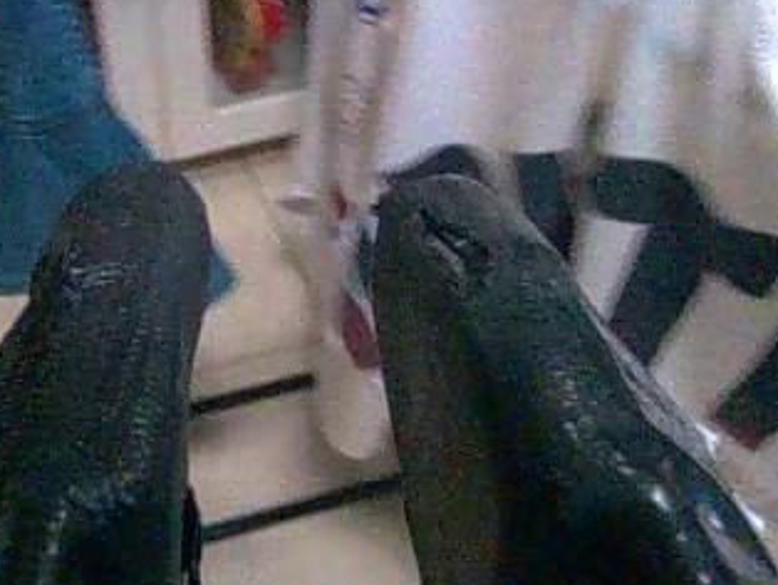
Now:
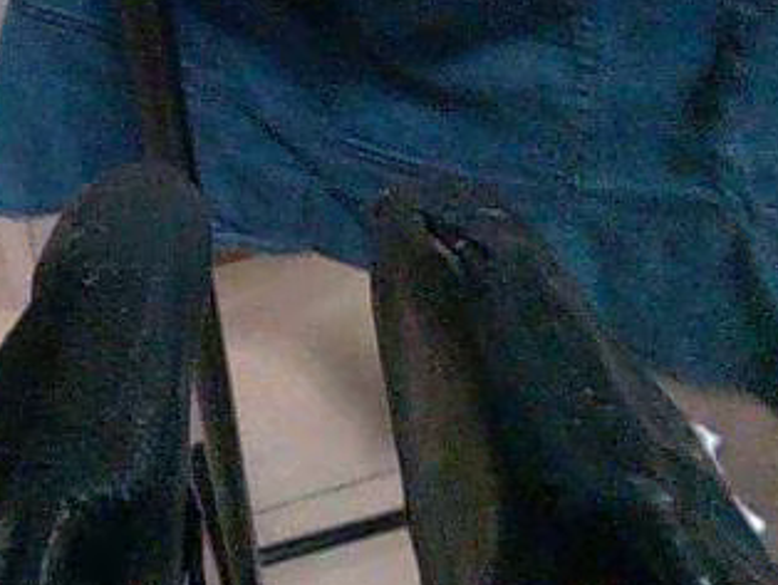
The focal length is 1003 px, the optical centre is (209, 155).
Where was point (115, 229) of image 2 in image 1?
on the gripper
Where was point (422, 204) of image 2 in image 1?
on the gripper
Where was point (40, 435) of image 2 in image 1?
on the gripper
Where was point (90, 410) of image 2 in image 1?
on the gripper
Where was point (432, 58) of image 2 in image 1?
out of view
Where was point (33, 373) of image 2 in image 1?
on the gripper
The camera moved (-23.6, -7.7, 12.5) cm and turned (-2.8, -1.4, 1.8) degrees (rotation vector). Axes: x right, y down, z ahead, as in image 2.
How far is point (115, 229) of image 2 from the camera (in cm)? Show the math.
Same point in image 1: it moves with the camera, so can't triangulate
Depth by eye ≈ 8.3 cm
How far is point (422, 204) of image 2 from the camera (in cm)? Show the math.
Same point in image 1: it moves with the camera, so can't triangulate
Depth by eye ≈ 8.5 cm
